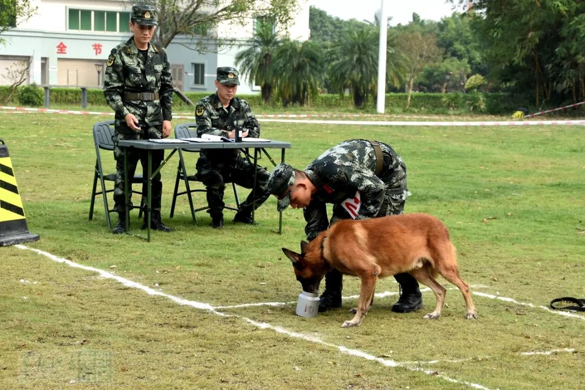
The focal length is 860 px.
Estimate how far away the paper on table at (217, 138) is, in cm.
996.9
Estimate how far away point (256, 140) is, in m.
10.25
